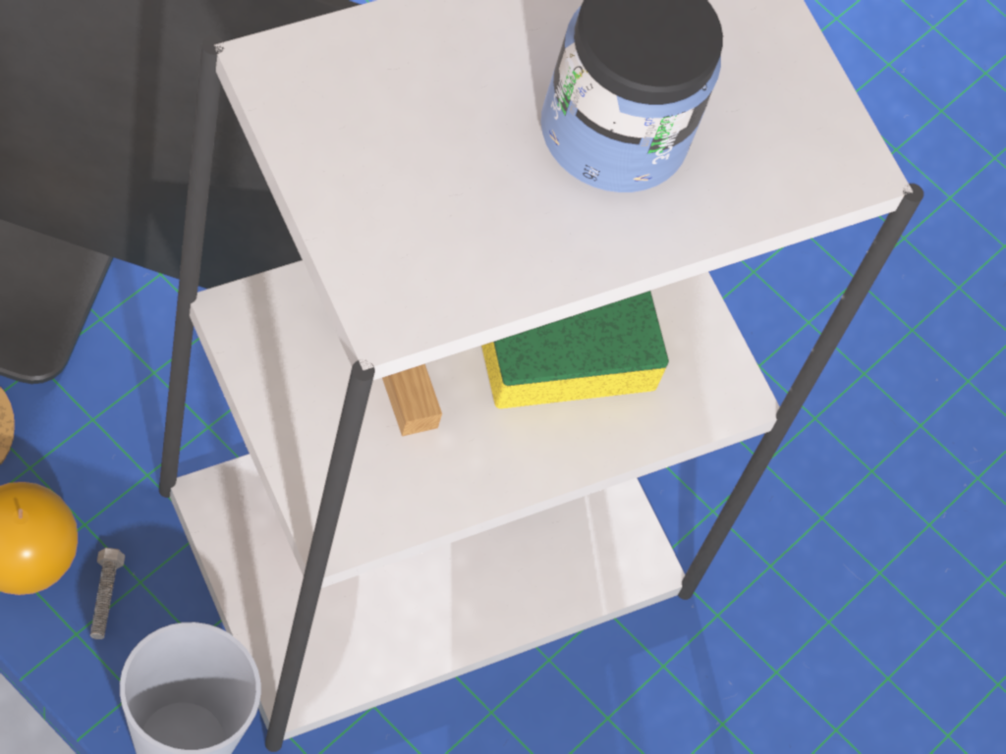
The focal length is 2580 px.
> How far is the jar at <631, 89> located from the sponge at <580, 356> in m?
0.32 meters
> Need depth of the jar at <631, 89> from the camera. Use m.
1.24 meters
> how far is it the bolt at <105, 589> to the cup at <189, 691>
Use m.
0.09 meters
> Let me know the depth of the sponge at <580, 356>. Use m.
1.54 meters
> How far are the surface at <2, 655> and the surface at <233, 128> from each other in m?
0.40 meters
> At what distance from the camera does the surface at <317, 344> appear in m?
1.56 meters
